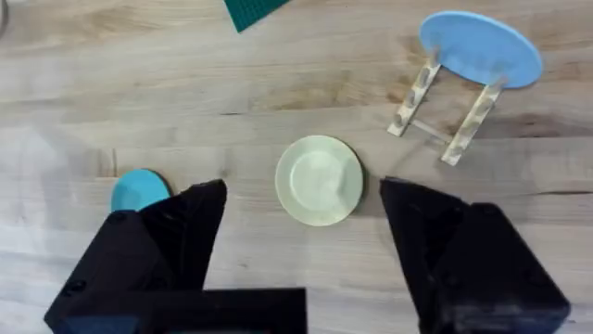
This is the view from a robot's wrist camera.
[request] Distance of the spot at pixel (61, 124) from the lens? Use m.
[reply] approximately 0.585 meters
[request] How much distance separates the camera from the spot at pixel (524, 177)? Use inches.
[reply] approximately 14.3 inches
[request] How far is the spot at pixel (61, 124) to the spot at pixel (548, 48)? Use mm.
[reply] approximately 715 millimeters
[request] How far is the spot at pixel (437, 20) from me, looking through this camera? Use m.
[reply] approximately 0.307 meters
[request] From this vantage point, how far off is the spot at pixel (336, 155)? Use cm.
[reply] approximately 42.3 centimeters
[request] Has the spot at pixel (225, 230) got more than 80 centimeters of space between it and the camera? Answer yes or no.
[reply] no
